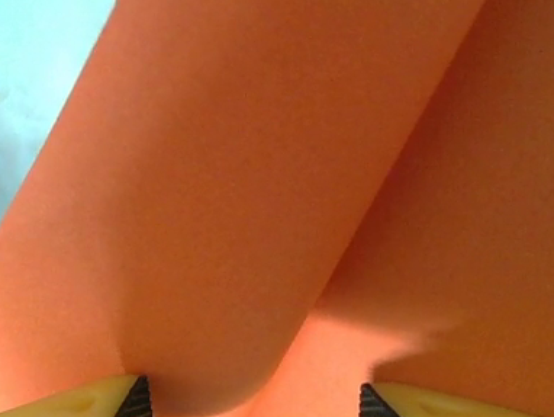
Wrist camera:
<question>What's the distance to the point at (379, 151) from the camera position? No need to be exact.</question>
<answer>around 7 cm</answer>
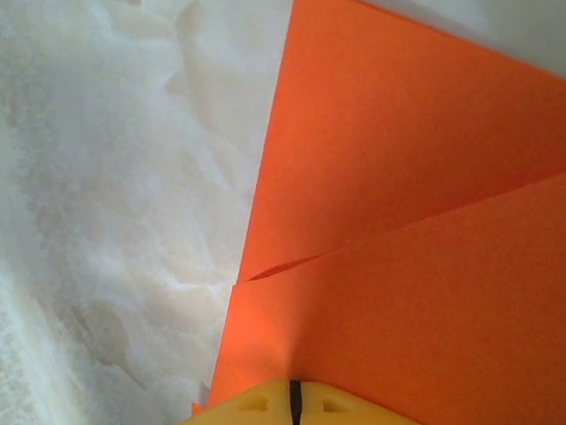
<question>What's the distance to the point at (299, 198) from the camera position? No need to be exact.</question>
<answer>around 8 cm</answer>
